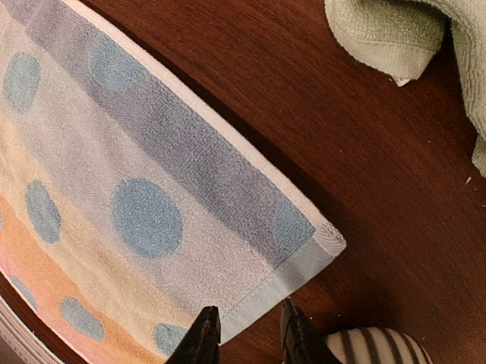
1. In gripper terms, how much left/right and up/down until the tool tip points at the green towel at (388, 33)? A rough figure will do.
right by 5 cm / up by 11 cm
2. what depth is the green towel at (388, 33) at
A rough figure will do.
7 cm
